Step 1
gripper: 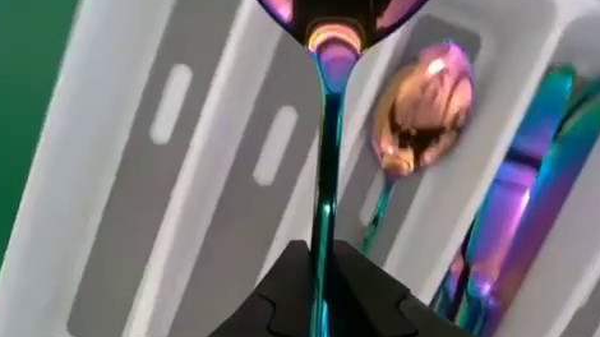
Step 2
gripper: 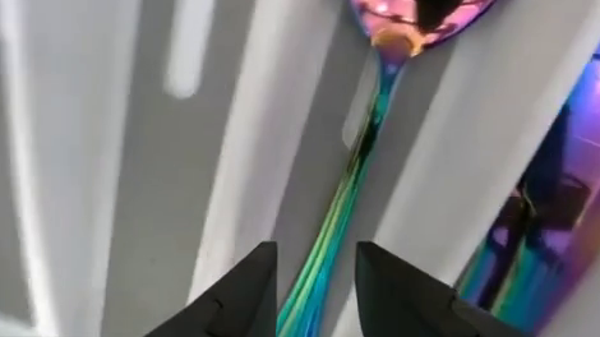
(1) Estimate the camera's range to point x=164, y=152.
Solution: about 136 mm
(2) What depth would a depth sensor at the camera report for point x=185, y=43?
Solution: about 124 mm
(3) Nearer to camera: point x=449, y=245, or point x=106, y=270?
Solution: point x=449, y=245
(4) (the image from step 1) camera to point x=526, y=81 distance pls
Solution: about 172 mm
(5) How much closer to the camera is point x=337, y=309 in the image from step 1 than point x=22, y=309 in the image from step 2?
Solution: 84 mm
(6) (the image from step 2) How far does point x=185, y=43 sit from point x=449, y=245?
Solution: about 101 mm
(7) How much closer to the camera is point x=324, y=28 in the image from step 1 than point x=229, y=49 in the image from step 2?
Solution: 37 mm
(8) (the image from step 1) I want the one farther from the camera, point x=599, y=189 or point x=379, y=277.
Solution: point x=599, y=189
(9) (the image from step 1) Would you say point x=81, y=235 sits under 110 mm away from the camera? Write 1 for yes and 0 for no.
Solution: 0
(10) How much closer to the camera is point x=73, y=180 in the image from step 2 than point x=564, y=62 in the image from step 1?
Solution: 34 mm
